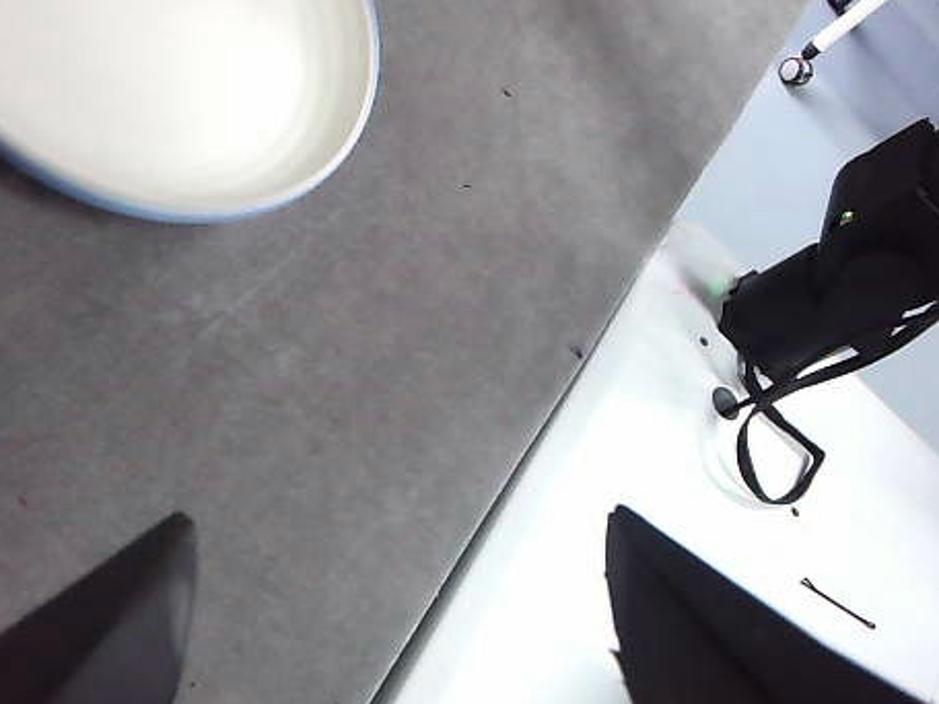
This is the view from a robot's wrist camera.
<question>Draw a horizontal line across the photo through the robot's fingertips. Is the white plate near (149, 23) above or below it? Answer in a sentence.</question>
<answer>In the photo, the white plate near (149, 23) is above the robot's fingertips.</answer>
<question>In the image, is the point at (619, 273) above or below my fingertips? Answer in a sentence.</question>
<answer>In the image, the point at (619, 273) is above the fingertips.</answer>
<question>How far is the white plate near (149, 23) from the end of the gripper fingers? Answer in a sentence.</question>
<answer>The white plate is located 36.3 centimeters from the end effector's fingertips.</answer>
